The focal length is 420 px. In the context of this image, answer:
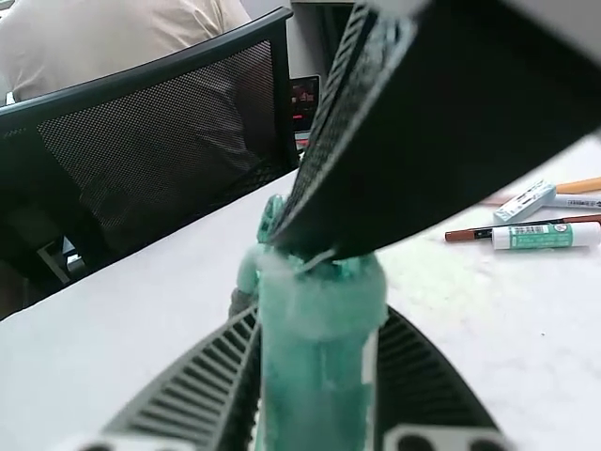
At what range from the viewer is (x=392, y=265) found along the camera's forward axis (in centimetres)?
40.1

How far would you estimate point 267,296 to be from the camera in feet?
0.331

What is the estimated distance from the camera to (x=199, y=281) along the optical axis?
45.2 cm

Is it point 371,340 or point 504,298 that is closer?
point 371,340

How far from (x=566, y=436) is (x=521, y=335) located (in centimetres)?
7.6

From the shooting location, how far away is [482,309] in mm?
337

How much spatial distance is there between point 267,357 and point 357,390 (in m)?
0.023

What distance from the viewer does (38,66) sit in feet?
2.206

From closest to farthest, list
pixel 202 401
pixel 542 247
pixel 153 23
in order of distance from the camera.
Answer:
1. pixel 202 401
2. pixel 542 247
3. pixel 153 23

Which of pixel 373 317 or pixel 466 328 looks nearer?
pixel 373 317

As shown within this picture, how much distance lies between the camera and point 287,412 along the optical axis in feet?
0.344

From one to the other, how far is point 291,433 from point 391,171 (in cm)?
7.4

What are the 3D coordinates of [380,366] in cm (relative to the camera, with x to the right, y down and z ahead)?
(1.8, 3.2, 9.8)

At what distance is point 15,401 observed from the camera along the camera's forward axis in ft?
1.242

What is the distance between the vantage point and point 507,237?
37.2 centimetres

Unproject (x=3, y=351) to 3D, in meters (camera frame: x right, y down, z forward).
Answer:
(-0.310, 0.130, 0.441)

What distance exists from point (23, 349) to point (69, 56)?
479 mm

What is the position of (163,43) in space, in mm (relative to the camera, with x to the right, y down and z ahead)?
(-230, -306, 711)

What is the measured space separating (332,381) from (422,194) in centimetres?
5.4

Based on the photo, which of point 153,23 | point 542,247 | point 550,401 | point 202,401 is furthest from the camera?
point 153,23

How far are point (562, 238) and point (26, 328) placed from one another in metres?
0.538

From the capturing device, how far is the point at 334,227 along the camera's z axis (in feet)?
0.283

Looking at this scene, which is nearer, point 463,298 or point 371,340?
point 371,340
